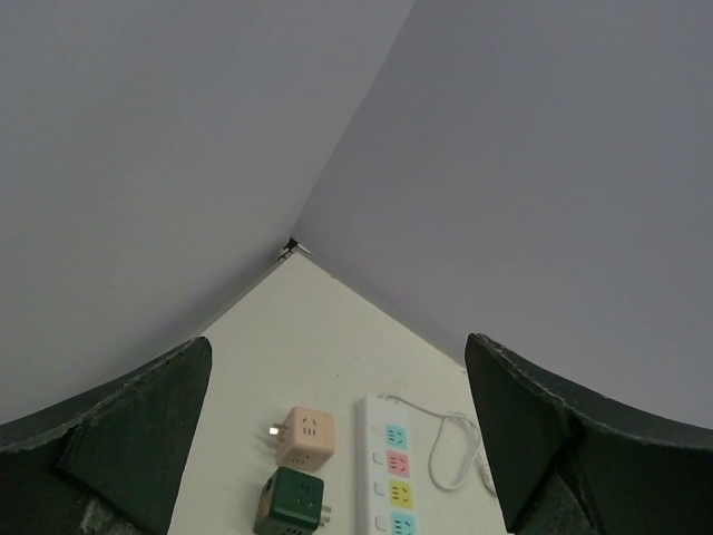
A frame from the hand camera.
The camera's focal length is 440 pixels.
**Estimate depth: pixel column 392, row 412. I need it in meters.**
0.656 m

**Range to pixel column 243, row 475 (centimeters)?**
51.0 cm

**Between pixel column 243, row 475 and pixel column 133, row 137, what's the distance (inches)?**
15.5 in

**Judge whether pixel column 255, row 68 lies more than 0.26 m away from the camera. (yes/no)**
yes

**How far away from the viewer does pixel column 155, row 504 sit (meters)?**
0.106 m

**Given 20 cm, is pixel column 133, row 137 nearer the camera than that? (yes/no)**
no

